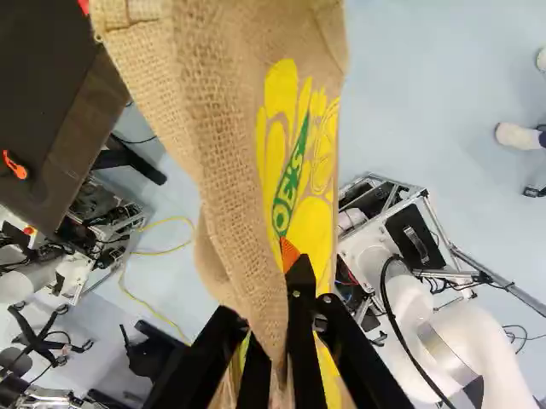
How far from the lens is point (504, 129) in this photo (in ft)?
3.575

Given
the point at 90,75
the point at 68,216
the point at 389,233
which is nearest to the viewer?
the point at 90,75

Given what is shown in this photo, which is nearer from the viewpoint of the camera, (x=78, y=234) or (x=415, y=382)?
(x=415, y=382)

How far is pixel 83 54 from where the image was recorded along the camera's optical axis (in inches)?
19.54

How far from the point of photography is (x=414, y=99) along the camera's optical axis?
1.085 m

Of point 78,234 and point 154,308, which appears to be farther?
point 154,308

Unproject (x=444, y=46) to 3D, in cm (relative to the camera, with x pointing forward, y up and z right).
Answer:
(101.1, 85.1, 82.9)

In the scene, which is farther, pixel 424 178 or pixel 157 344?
pixel 157 344

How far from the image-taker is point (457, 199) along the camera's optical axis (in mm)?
1246

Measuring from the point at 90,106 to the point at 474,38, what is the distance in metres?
1.685

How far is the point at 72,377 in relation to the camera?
1797mm

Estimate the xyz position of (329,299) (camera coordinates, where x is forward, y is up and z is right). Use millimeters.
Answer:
(125, -53, 29)

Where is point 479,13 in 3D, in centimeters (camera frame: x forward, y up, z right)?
(96.1, 101.0, 100.0)

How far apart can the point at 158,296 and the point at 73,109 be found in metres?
1.369

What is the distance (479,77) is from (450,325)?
135.7 centimetres

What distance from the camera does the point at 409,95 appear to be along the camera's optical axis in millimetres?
1080

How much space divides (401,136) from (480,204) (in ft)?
2.255

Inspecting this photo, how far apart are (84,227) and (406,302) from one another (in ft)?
4.286

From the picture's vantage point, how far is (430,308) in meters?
0.519

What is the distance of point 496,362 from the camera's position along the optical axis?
31.4 cm

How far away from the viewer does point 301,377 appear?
0.086m

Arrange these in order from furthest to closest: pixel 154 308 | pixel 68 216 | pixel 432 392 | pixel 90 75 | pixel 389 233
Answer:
pixel 154 308
pixel 68 216
pixel 389 233
pixel 90 75
pixel 432 392

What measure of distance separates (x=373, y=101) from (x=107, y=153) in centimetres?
135.4
